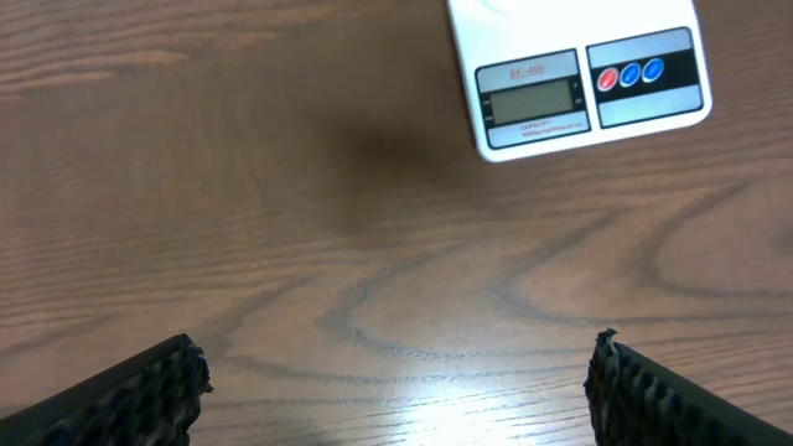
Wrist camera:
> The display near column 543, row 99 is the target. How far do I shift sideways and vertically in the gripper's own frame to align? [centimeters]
9.3 centimeters right and 3.0 centimeters up
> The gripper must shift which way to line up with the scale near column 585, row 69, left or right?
Right
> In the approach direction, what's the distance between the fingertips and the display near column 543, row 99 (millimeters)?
199 millimeters
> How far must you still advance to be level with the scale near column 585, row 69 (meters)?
0.206 meters
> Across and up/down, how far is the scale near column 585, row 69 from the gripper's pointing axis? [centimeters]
12.0 centimeters right and 4.7 centimeters up
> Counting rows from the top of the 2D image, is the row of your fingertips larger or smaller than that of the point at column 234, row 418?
Smaller
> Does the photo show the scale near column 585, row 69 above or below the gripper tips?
Above
